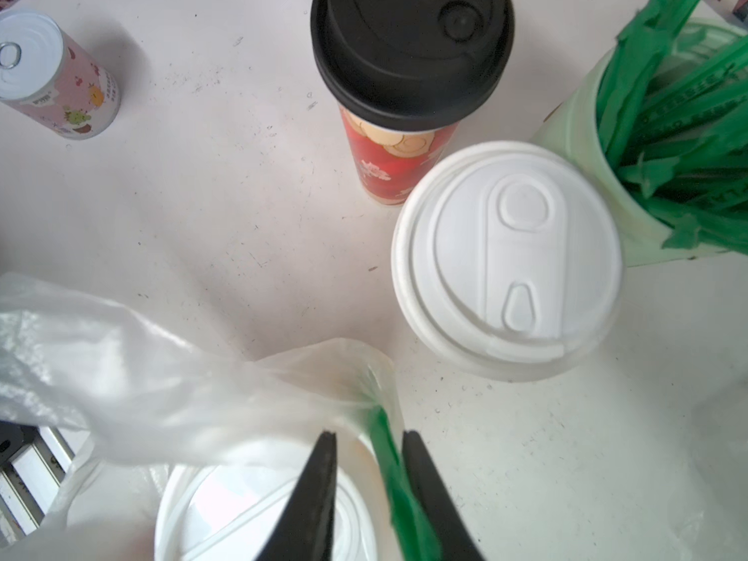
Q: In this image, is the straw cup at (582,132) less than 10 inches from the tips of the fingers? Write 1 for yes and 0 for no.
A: 1
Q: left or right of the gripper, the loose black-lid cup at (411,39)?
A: right
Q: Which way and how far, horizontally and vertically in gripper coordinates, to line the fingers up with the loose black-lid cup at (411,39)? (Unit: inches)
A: right by 0.6 inches, up by 3.9 inches
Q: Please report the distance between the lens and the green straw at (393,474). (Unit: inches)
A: 3.5 inches
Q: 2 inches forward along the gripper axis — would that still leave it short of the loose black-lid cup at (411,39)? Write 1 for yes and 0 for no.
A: 1
